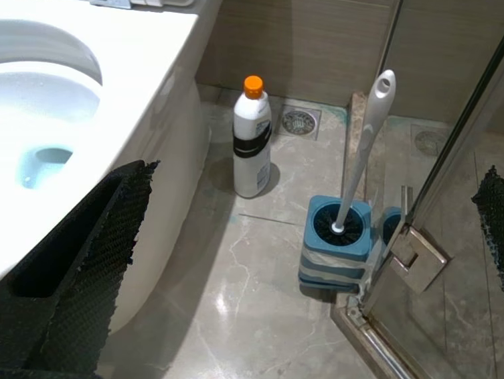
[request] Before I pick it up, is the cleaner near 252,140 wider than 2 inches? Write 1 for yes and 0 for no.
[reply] 1
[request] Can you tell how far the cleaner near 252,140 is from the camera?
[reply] Somewhere near 76.1 centimetres.
